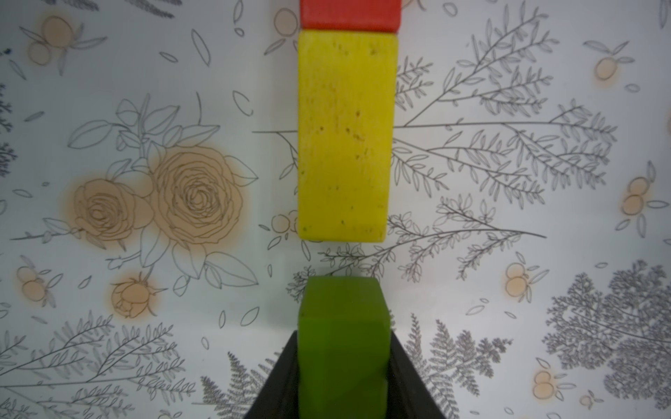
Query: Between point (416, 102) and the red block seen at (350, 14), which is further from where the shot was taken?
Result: Point (416, 102), I'd say.
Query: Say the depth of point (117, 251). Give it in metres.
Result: The depth is 0.108 metres.
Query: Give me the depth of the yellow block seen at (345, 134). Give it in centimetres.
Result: About 7.3 centimetres.
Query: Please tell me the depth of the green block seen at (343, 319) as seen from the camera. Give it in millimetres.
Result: Roughly 74 millimetres.
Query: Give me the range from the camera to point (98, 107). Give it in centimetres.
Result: Depth: 9.8 centimetres.
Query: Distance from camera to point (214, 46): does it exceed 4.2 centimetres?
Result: yes
